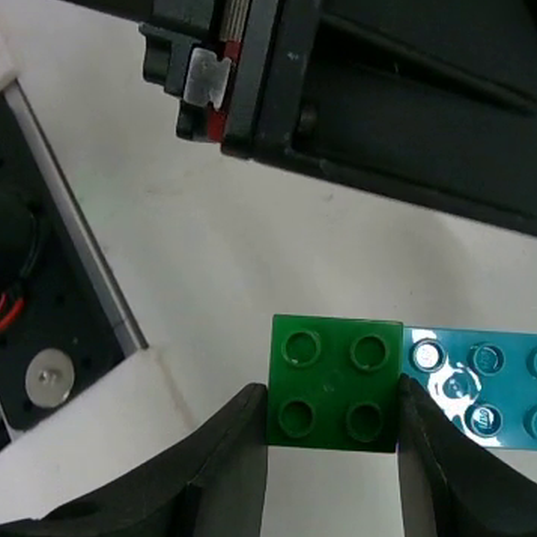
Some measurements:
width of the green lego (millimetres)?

about 30 mm

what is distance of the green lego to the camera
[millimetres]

about 140 mm

